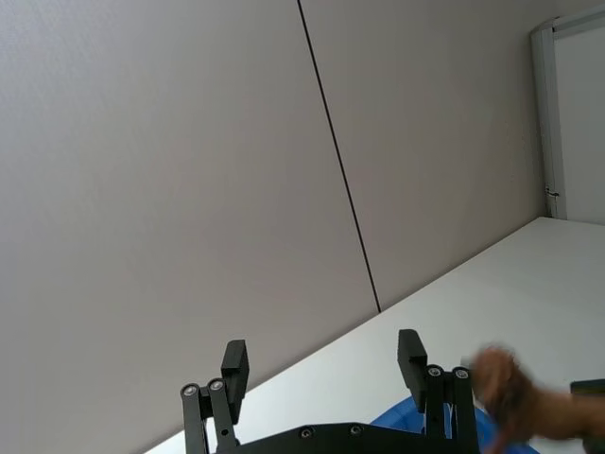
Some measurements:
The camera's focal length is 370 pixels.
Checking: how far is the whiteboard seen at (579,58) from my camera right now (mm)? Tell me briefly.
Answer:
About 585 millimetres.
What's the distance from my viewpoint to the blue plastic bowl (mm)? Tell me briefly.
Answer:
Roughly 326 millimetres.
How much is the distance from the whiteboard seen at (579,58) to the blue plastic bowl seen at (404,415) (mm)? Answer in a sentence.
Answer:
The distance is about 611 millimetres.
